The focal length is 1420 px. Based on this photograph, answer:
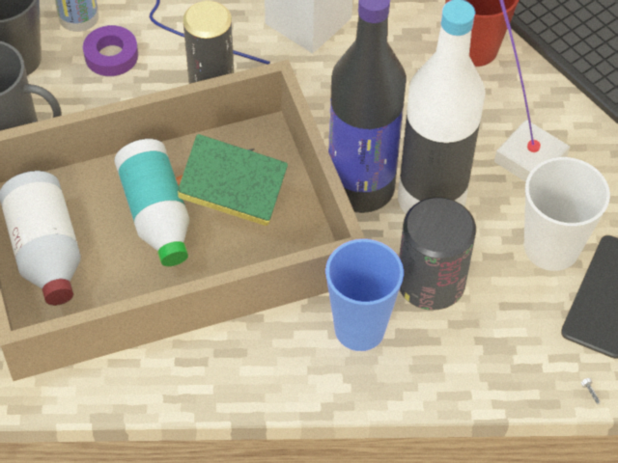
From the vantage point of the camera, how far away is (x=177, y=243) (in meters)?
1.480

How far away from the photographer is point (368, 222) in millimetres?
1554

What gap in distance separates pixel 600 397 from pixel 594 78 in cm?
40.8

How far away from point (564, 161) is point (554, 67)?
237mm

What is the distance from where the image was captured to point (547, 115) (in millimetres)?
1640

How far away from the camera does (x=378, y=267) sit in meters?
1.429

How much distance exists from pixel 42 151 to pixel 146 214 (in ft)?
0.515

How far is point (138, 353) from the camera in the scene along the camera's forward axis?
146.0 centimetres

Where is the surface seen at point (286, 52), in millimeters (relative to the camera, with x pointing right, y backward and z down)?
(-27, -1688, -214)

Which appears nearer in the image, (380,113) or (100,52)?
(380,113)

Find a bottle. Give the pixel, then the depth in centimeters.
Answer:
[42, 233], 145.9 centimeters

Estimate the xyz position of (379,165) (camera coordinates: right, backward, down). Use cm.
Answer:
(7.5, -149.2, -7.0)

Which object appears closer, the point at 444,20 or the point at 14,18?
the point at 444,20

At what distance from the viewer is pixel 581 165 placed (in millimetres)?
1472

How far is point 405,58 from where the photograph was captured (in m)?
1.685

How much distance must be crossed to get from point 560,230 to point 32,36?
63.6 centimetres

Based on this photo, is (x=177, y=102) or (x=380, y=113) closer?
(x=380, y=113)

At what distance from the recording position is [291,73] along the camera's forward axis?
1573 millimetres
